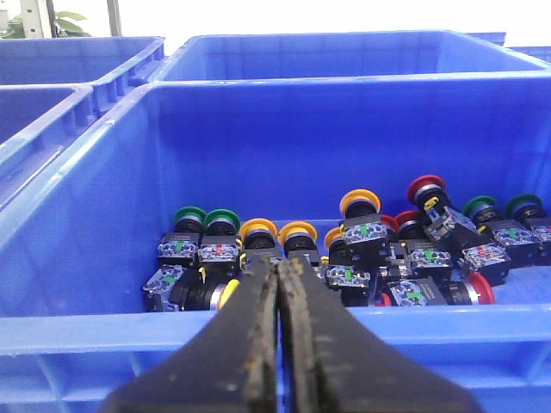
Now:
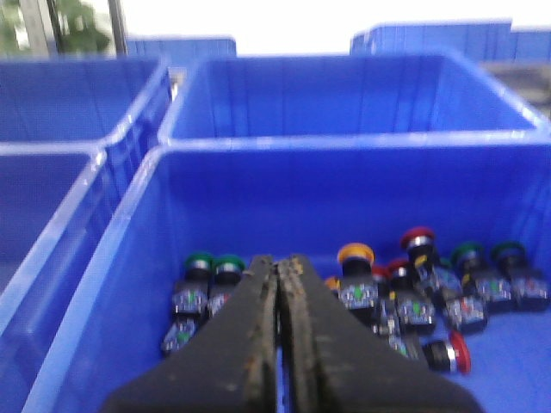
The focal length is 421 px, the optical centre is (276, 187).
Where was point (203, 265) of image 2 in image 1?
[194, 217]
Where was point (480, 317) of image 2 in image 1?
[500, 259]
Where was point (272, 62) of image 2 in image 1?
[269, 41]
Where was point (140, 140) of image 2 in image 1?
hidden
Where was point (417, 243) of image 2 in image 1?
[425, 189]
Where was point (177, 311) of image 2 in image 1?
[163, 257]
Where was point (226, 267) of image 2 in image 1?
[220, 219]
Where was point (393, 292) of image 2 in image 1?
[402, 242]
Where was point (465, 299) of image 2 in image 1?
[482, 247]
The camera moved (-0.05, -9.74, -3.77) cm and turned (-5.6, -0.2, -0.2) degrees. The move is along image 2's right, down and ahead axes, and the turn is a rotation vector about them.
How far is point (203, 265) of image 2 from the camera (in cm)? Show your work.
Same point in image 1: (194, 217)
Lens distortion: small
With the camera's turn undone = (194, 217) rotated by (5.6, 0.2, 0.2) degrees = (196, 176)
Disparity in y = 176 - 265 = -89 px
Pixels from centre = 176 - 187 = -11 px
Depth = (focal length * move down - pixels from centre * move ahead) / disparity = (421 * (-9.74) - (-11) * (-3.77)) / (-89) = (-4100.54 - 41.47) / (-89) = -4142.01 / (-89) = 46.5 cm
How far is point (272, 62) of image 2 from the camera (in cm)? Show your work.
Same point in image 1: (269, 41)
Lens distortion: small
With the camera's turn undone = (269, 41) rotated by (5.6, 0.2, 0.2) degrees = (271, -7)
Disparity in y = -7 - 62 = -69 px
Pixels from centre = -7 - 187 = -194 px
Depth = (focal length * move down - pixels from centre * move ahead) / disparity = (421 * (-9.74) - (-194) * (-3.77)) / (-69) = (-4100.54 - 731.38) / (-69) = -4831.92 / (-69) = 70.0 cm
